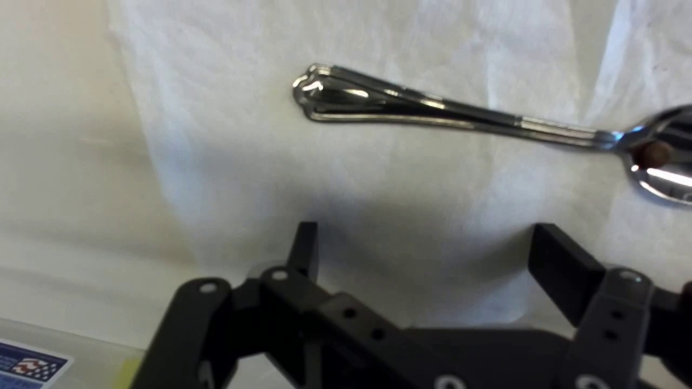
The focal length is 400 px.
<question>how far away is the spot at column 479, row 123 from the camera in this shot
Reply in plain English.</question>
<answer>Depth: 13.8 cm.</answer>
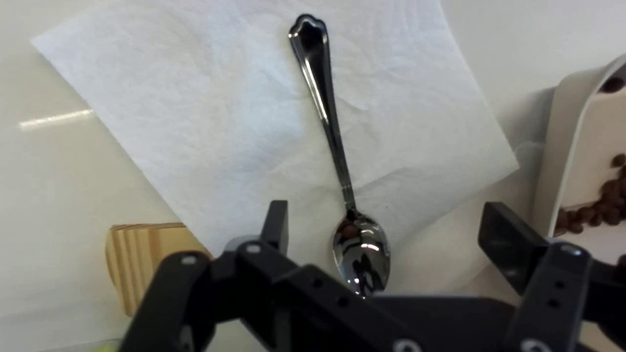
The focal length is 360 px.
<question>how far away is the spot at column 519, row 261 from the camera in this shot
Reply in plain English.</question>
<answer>Depth: 12.9 cm.</answer>
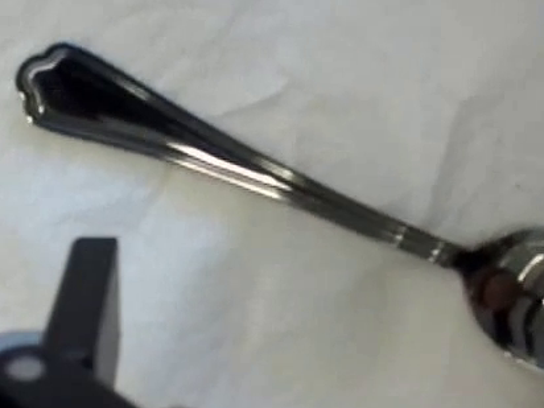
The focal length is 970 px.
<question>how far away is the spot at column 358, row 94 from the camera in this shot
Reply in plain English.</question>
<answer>Depth: 22.4 cm.</answer>
